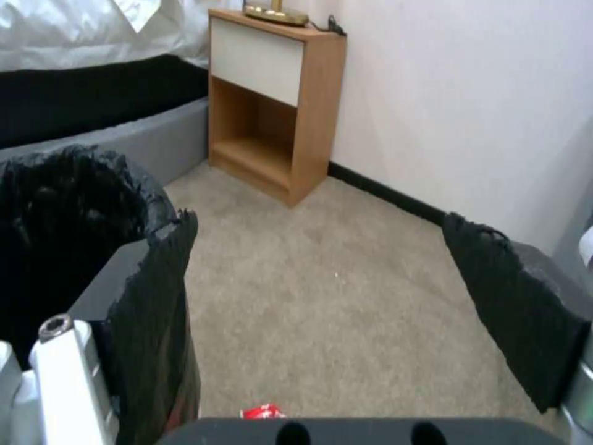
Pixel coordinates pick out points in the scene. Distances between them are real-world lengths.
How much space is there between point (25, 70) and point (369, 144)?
1066 mm

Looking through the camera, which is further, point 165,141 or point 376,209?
point 376,209

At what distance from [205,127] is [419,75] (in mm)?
817

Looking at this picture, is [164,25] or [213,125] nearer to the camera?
[164,25]

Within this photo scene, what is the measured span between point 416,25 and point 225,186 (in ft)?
2.625

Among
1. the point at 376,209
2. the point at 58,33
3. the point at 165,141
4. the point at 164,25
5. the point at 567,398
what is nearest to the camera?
the point at 567,398

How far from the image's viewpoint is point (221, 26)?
1.021 meters

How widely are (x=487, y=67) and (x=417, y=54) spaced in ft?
0.724

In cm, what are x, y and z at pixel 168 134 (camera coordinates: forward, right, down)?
(102.7, -44.3, -22.9)

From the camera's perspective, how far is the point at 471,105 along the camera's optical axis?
1.014 m

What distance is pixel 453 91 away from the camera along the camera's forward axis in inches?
40.47

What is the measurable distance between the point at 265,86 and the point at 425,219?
0.720m

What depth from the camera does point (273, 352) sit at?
2.174ft

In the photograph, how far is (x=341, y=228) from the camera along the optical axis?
41.51 inches

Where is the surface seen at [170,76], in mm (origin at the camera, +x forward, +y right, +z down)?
(1024, -436, -378)

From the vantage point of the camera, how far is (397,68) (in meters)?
1.095

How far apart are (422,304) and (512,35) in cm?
67.7

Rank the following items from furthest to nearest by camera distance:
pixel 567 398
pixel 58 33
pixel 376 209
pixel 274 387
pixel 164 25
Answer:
pixel 376 209 > pixel 164 25 > pixel 58 33 > pixel 274 387 > pixel 567 398

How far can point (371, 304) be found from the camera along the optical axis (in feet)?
2.670

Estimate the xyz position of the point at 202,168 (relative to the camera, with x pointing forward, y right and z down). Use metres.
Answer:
(1.204, -0.382, -0.165)

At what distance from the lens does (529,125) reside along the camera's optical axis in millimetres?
950

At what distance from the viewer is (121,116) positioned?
2.956ft

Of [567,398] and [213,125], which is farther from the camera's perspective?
[213,125]
